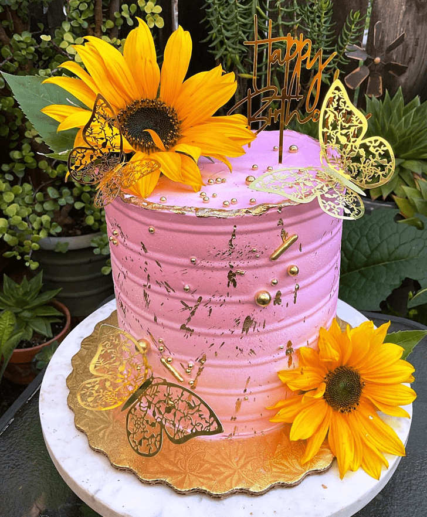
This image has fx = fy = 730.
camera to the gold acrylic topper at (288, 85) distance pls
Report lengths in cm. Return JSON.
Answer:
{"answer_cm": 49.8}
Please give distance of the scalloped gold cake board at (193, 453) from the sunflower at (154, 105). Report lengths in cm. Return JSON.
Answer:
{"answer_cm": 23.3}
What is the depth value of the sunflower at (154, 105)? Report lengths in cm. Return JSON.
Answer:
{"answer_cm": 46.5}
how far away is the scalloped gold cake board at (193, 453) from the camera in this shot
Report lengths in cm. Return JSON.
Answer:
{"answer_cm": 49.3}
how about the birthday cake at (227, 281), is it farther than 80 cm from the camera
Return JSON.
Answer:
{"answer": false}
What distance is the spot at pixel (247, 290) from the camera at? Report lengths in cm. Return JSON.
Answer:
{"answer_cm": 45.3}
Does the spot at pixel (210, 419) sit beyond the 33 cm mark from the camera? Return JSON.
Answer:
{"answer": true}
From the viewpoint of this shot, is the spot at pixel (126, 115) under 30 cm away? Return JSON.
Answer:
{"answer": false}
